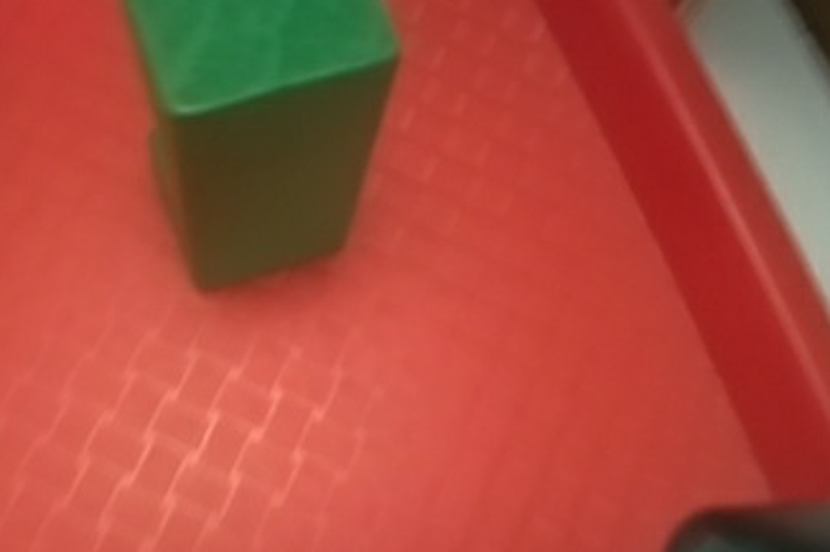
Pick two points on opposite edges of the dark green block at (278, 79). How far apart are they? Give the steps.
Physical span ≈ 3.0 cm
Opposite edges: (157, 107), (398, 52)
Span in pixels = √((398 − 157)² + (107 − 52)²) = 247 px
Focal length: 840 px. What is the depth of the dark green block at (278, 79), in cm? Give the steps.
Depth = focal length × physical span ÷ span in pixels = 840 × 3.0 ÷ 247 = 10.2 cm
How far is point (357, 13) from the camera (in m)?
0.103
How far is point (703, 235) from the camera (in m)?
0.161
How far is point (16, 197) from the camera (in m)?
0.157
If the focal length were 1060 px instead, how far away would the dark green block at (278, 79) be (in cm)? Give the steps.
Depth = focal length × physical span ÷ span in pixels = 1060 × 3.0 ÷ 247 = 12.9 cm
